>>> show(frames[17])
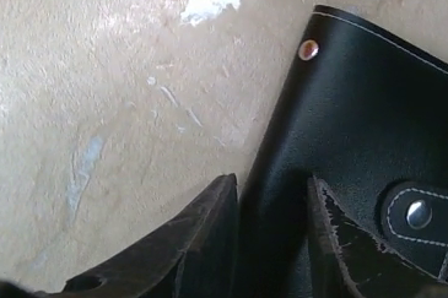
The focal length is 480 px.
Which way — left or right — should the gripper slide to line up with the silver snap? Right
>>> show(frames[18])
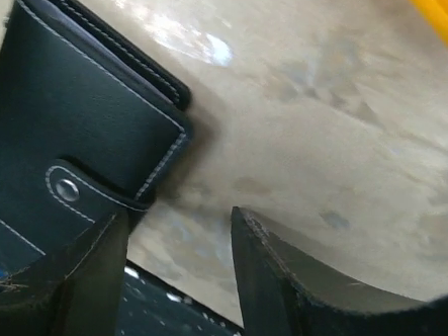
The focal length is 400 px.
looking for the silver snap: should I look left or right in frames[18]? Left
